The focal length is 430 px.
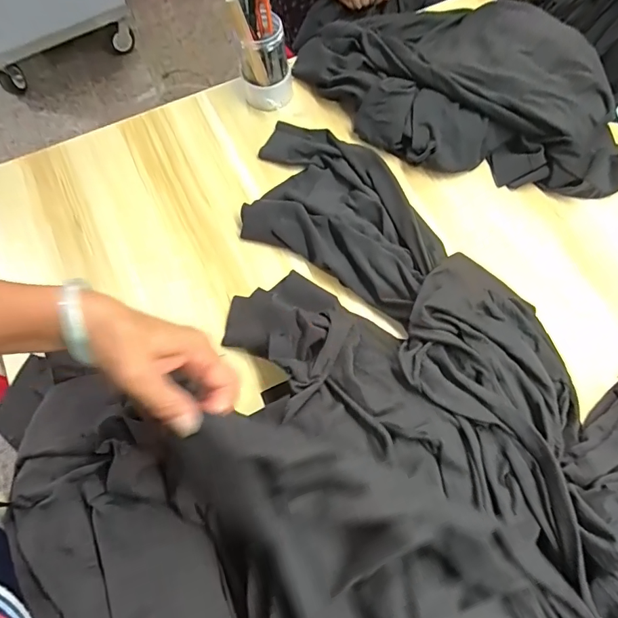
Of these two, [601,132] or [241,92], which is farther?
[241,92]

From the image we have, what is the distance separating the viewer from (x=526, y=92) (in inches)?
23.81

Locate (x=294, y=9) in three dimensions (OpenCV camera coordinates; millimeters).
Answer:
(-30, -670, 994)

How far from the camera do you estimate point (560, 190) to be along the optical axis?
2.083 feet

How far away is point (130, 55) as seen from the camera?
179.6cm

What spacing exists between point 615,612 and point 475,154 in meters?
0.59

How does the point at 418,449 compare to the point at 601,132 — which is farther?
the point at 601,132

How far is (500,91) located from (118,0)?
5.129 feet

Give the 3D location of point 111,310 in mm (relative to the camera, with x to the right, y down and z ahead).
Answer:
(-145, 2, 331)

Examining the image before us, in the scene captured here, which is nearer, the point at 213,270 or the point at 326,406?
the point at 326,406

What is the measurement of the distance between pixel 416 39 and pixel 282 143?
313mm

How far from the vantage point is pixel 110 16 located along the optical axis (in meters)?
1.65

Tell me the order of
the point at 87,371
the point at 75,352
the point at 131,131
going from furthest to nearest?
1. the point at 131,131
2. the point at 87,371
3. the point at 75,352

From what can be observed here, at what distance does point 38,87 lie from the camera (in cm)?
172.2

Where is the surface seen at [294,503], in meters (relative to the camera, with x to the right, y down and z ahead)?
(-0.011, 0.157, 0.344)

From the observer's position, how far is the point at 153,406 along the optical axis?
12.50 inches

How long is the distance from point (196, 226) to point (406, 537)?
550 mm

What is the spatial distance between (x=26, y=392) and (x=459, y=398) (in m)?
0.54

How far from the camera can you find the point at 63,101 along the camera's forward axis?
1.76m

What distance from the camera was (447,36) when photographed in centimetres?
74.5

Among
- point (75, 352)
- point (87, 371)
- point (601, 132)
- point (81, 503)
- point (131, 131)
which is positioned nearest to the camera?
point (75, 352)

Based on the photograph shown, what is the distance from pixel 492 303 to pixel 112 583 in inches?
18.96

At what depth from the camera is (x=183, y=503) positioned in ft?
1.34
